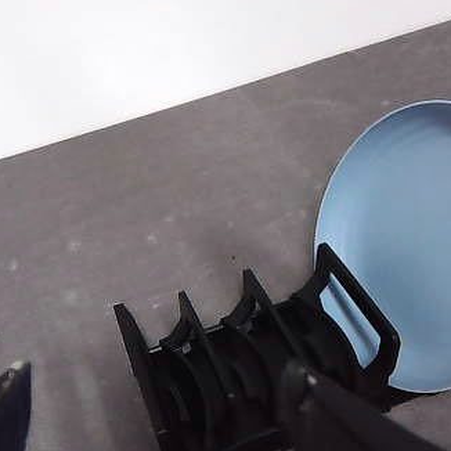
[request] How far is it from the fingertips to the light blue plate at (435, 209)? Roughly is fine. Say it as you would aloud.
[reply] thirty-nine centimetres
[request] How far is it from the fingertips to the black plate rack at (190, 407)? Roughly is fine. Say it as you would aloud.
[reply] thirty-six centimetres
